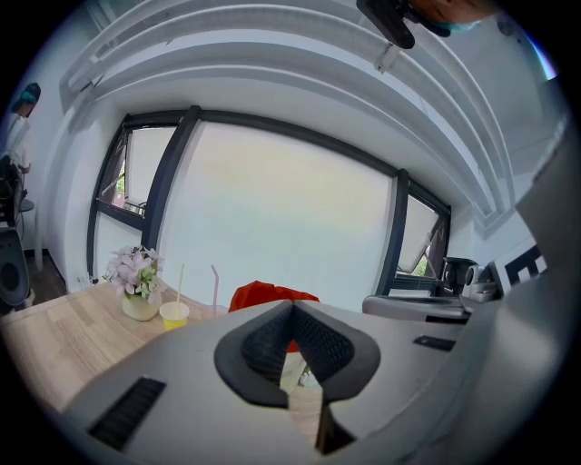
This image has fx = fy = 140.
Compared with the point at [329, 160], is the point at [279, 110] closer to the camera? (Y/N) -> Y
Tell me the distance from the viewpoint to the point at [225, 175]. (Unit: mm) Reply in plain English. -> About 784 mm.
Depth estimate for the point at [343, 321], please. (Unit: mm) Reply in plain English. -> About 69 mm from the camera.
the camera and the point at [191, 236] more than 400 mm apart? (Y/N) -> Y
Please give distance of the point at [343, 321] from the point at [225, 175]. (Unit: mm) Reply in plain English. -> approx 925 mm
